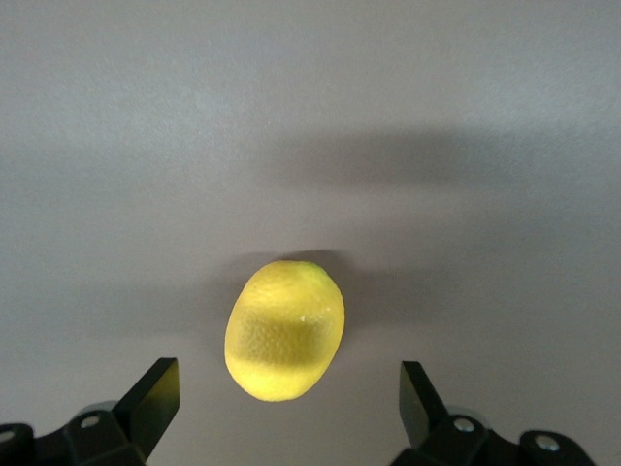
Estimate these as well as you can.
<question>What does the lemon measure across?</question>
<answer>~0.058 m.</answer>
